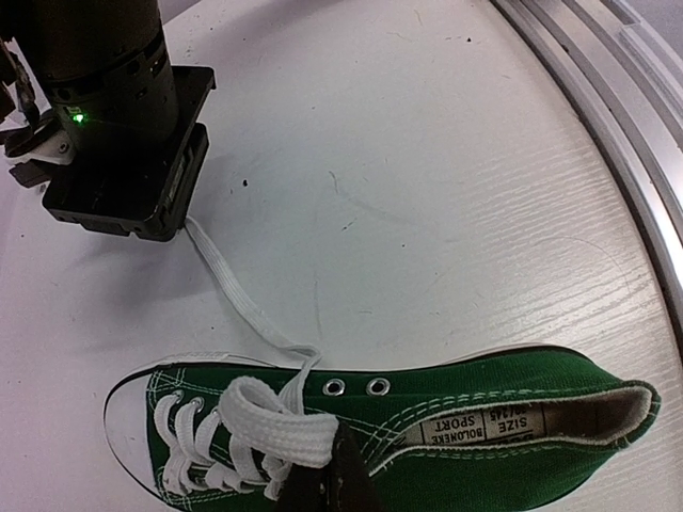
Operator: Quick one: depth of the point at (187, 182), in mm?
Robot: 170 mm
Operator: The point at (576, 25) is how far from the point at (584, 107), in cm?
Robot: 7.1 cm
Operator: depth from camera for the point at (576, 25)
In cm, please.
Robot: 16.9 cm
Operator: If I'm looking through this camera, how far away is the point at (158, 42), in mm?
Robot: 112 mm
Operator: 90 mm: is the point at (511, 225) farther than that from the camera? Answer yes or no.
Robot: yes
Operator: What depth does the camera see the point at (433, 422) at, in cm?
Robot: 10.6 cm
